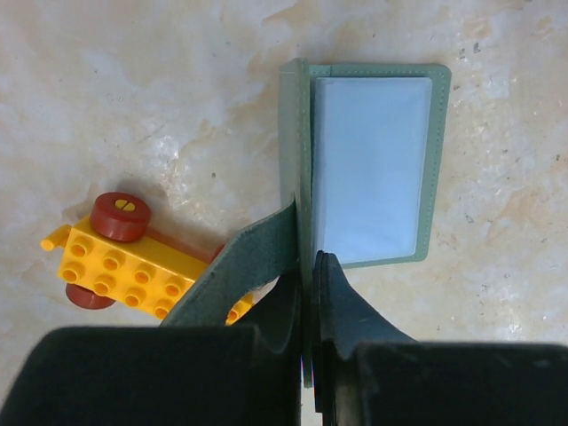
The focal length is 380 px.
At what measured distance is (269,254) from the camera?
0.121 m

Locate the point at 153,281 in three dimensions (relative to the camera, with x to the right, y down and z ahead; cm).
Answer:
(-6.6, 3.5, 19.9)

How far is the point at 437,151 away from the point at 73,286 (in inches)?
7.87

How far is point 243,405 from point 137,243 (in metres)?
0.186

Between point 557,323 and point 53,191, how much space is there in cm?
30.7

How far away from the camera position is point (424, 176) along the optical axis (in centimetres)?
19.1

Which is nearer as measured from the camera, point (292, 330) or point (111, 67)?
point (292, 330)

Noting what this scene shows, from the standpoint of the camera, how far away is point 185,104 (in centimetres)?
19.2

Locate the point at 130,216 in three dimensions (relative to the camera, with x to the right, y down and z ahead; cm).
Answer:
(-7.6, 0.2, 19.6)

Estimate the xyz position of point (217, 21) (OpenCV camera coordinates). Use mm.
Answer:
(-30, -87, 177)

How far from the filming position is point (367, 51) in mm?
176

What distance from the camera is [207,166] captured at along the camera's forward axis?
0.204 m

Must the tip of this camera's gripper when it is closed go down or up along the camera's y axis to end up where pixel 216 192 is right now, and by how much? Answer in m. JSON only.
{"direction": "up", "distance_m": 0.030}

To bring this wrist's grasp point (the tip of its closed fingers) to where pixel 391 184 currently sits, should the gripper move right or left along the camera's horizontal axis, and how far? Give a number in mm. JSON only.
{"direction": "right", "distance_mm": 43}

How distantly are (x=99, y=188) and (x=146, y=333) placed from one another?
0.199 metres

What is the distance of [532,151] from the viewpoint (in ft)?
0.613

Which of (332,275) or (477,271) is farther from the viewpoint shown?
(477,271)

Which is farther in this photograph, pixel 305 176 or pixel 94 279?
pixel 94 279

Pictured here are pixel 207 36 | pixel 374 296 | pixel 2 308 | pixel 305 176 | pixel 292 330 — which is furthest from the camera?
pixel 2 308

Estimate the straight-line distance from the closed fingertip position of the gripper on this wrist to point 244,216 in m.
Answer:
0.075

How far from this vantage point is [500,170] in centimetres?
19.2

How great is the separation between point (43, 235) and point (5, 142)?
5.3 centimetres

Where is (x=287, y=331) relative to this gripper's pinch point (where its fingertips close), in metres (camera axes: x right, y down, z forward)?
(-0.011, 0.006, -0.067)

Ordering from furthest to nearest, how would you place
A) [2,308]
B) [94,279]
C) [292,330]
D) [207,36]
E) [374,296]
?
[2,308] → [374,296] → [94,279] → [207,36] → [292,330]

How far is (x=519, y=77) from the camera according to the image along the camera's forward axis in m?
0.174

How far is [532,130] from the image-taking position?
0.600 ft

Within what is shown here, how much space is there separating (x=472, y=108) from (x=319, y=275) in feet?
0.402
